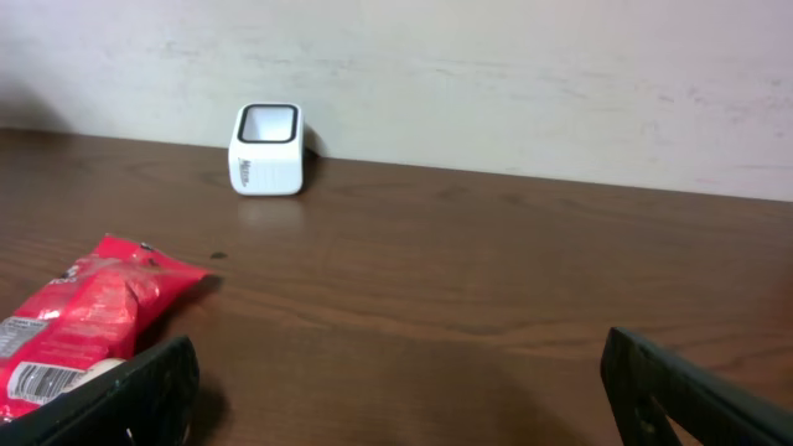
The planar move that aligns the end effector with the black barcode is 8.2 inches to the left and 4.4 inches down.
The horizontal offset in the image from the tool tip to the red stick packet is 8.3 inches to the left.
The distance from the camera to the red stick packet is 10.4 inches.
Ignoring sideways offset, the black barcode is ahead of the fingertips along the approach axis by 4.0 inches.
